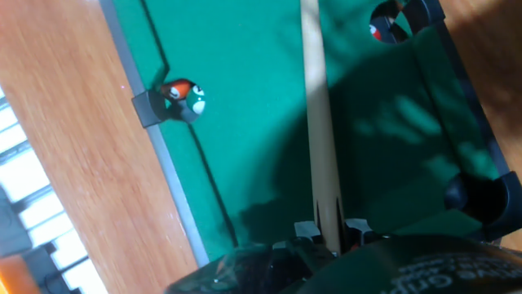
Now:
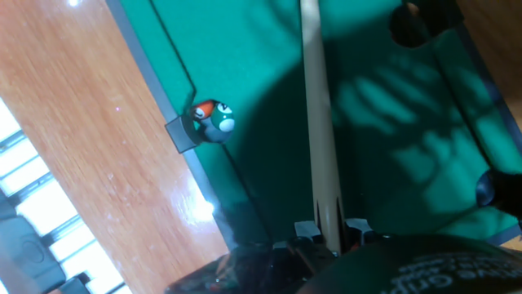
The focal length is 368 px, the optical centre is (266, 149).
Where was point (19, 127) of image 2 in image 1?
[3, 94]
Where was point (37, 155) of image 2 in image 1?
[17, 122]
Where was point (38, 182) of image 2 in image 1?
[17, 149]
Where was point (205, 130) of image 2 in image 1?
[181, 111]
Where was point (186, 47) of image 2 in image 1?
[164, 25]
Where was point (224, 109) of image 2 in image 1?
[199, 92]
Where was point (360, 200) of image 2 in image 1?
hidden
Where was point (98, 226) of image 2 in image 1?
[68, 197]
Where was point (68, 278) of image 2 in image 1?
[35, 246]
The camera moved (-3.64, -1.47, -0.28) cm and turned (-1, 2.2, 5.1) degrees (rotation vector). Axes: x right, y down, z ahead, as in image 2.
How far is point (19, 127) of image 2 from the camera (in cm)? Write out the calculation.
Match in image 1: (3, 94)
Lens distortion: small
With the camera's turn undone = (3, 94) rotated by (1, -2.2, -5.1) degrees = (-24, 111)
Parallax in x = -24 - 19 = -43 px
Pixels from centre = -24 - 266 = -290 px
Depth = (focal length * move right - pixels from centre * move ahead) / parallax = (368 * (-3.64) - (-290) * (-0.28)) / (-43) = (-1339.52 - 81.2) / (-43) = -1420.72 / (-43) = 33.0 cm
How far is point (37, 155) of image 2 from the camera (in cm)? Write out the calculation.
Match in image 1: (17, 122)
Lens distortion: small
With the camera's turn undone = (17, 122) rotated by (1, -2.2, -5.1) degrees = (-6, 138)
Parallax in x = -6 - 37 = -43 px
Pixels from centre = -6 - 266 = -272 px
Depth = (focal length * move right - pixels from centre * move ahead) / parallax = (368 * (-3.64) - (-272) * (-0.28)) / (-43) = (-1339.52 - 76.16) / (-43) = -1415.68 / (-43) = 32.9 cm
